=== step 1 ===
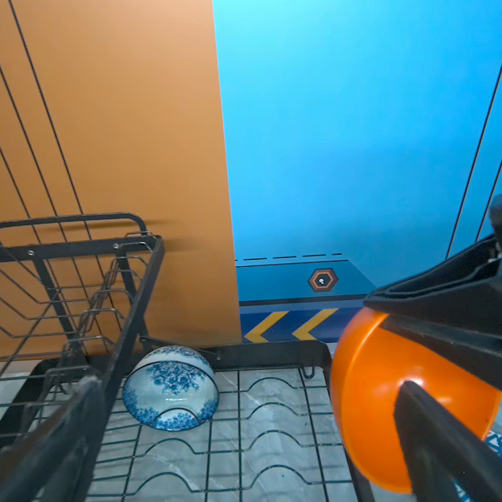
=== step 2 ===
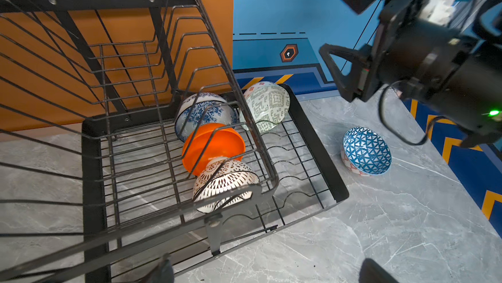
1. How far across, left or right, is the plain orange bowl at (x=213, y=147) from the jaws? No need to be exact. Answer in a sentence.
The left/right gap between the gripper fingers and the plain orange bowl at (x=213, y=147) measures 0.09 metres to the left.
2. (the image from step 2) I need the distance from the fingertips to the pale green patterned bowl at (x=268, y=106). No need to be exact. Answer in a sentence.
The gap between the jaw tips and the pale green patterned bowl at (x=268, y=106) is about 0.35 metres.
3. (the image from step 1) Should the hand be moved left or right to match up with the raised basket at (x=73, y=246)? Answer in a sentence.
To reach the raised basket at (x=73, y=246), the hand has to go left.
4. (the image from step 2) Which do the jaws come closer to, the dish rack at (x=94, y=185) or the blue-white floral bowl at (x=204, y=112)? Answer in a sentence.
Relative to the fingertips, the closer of the dish rack at (x=94, y=185) and the blue-white floral bowl at (x=204, y=112) is the blue-white floral bowl.
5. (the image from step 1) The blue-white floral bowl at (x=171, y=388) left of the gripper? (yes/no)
Yes
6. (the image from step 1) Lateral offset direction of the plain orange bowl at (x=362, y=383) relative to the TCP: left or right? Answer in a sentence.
For alignment with the plain orange bowl at (x=362, y=383), the direction of travel is right.
